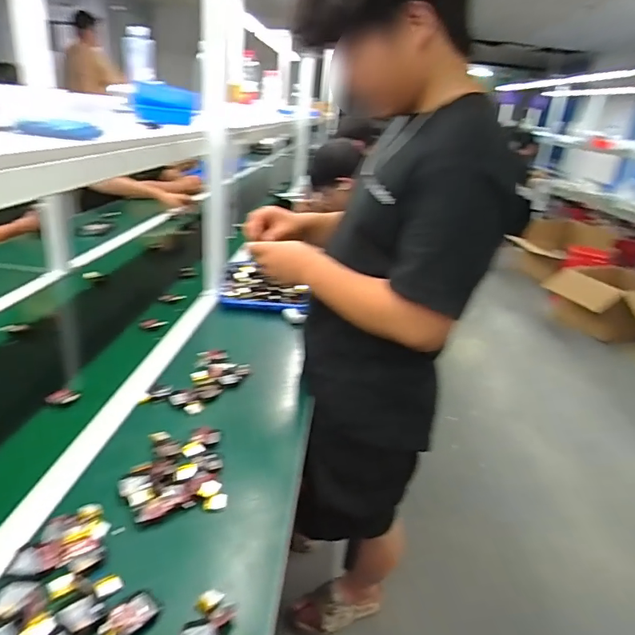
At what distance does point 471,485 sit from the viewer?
165.6cm

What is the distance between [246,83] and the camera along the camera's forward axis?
7.183 ft

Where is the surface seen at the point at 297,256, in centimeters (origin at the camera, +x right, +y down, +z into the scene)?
(-3.3, -9.9, 75.5)

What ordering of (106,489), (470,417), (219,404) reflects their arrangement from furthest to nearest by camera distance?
(470,417) > (219,404) > (106,489)

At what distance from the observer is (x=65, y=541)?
53.2 cm

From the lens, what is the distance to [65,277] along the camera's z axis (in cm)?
122.1

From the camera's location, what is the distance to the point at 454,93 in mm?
696

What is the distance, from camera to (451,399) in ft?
5.668

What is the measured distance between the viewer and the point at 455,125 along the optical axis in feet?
2.176

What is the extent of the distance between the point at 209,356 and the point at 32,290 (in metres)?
0.554

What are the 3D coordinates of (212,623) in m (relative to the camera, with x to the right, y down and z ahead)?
(-0.105, 0.306, 0.469)

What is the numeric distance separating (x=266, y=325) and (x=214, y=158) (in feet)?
1.390

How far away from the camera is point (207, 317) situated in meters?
1.117

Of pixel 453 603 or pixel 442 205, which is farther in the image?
pixel 453 603

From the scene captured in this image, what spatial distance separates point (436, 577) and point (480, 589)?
0.155 metres

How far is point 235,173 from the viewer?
2.782 meters

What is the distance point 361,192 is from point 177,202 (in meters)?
1.329

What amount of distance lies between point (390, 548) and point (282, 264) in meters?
0.687

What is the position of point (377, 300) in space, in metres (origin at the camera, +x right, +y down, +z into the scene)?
(0.088, -0.025, 0.684)

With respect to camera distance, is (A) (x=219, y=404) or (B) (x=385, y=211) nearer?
(B) (x=385, y=211)

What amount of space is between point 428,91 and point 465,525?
4.605 ft

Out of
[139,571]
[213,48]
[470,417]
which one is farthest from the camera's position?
[470,417]

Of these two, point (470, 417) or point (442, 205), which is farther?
point (470, 417)
